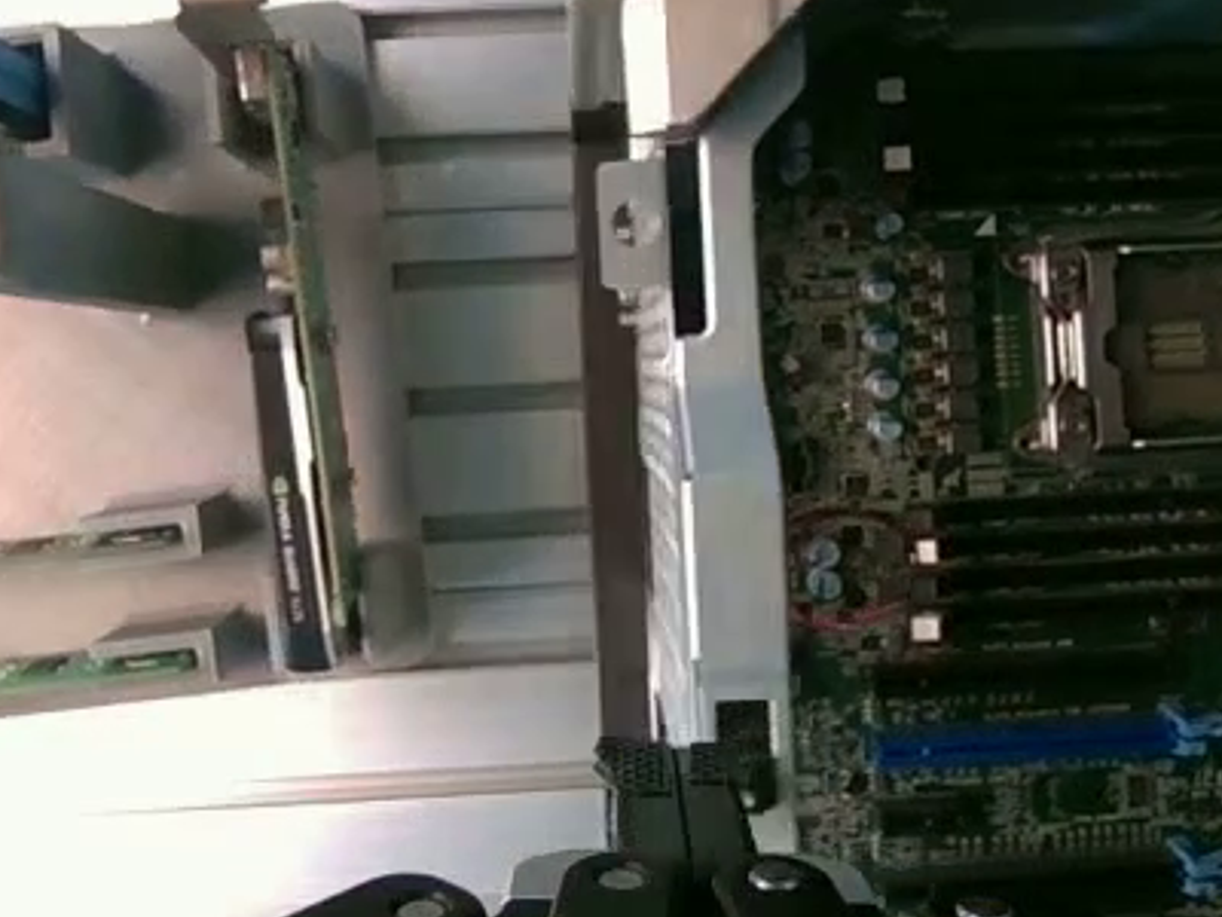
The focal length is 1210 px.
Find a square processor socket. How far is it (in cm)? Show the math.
Position in the image: (1177, 331)
Edges: (1168, 228), (1178, 448)
Size in pixels = sqrt((1178 - 1168)^2 + (448 - 228)^2) = 220 px
Actual size: about 6.7 cm
Depth = focal length * actual size / size in pixels = 1210 * 6.7 / 220 = 36.9 cm
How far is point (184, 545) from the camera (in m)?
0.35
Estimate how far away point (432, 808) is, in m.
0.37
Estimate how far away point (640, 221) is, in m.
0.23
